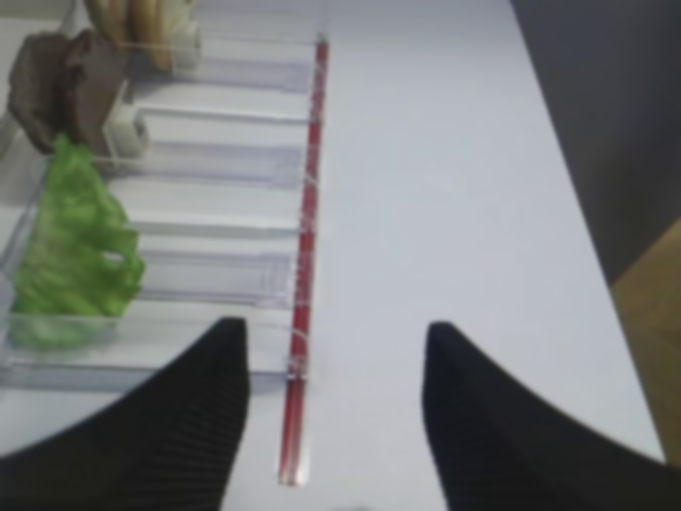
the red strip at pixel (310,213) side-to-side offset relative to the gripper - left 22 mm
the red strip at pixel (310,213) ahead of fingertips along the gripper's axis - 248 mm
